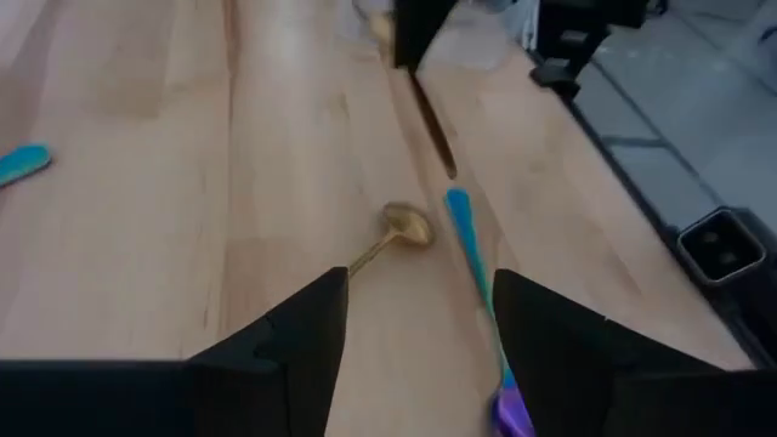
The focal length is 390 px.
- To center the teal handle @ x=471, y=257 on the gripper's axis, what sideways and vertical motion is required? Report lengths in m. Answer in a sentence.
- Aligning the claw with the teal handle @ x=471, y=257 in the gripper frame takes 0.043 m right and 0.057 m down.
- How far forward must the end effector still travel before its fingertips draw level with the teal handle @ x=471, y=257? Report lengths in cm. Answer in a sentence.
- Only counting the approach direction, the teal handle @ x=471, y=257 is forward of the fingertip plane by 14.3 cm.
